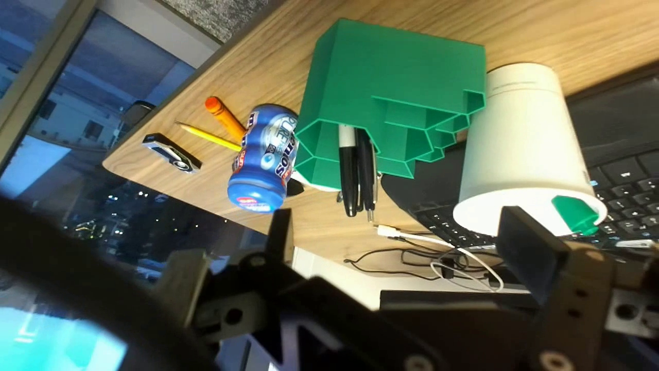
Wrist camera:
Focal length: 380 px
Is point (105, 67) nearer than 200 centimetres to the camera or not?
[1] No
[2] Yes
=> 2
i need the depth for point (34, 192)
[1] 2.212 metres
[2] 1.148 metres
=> 2
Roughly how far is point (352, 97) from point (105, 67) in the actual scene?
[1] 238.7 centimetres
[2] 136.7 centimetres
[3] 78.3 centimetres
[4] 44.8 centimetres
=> 2
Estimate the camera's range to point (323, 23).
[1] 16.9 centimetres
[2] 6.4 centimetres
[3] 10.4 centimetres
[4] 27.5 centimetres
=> 4
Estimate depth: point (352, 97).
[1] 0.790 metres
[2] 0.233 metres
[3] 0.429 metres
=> 2
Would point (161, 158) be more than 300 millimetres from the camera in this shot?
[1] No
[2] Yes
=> 2
